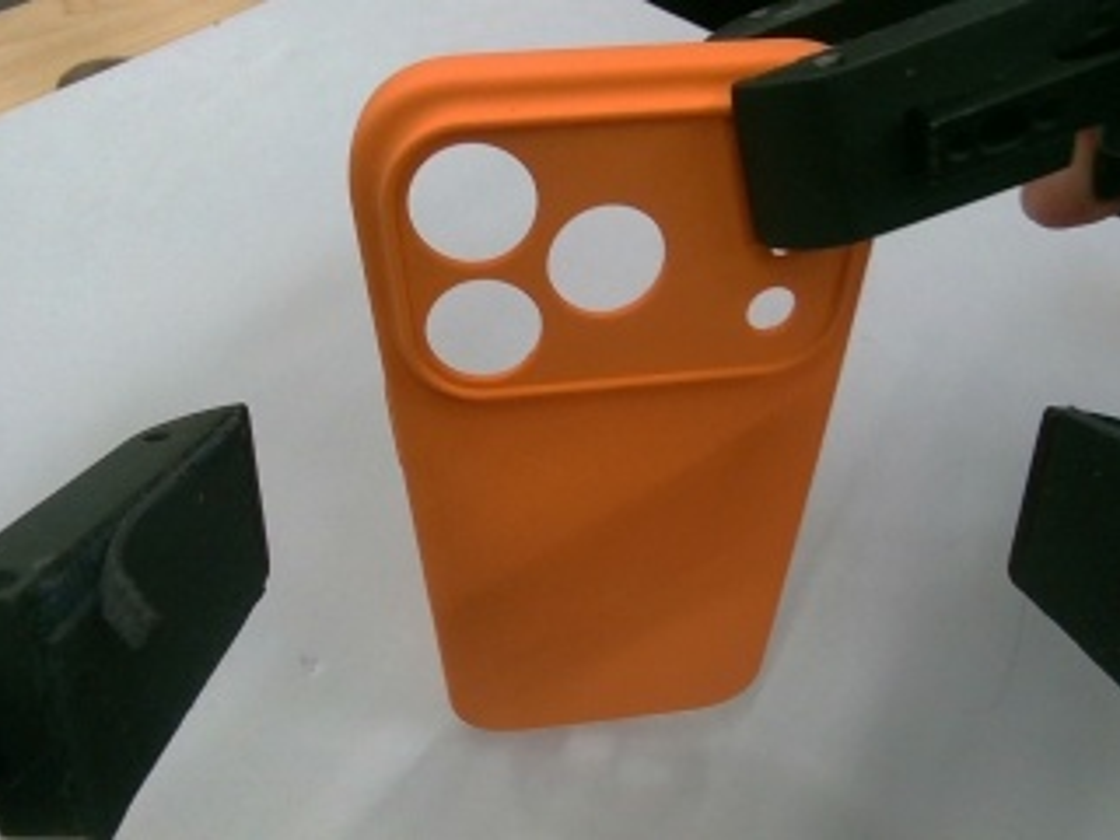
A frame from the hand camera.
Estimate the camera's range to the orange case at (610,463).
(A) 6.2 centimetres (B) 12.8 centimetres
(B) 12.8 centimetres
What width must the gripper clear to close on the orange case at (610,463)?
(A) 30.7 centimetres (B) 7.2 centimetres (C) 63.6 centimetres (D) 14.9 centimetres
(B) 7.2 centimetres
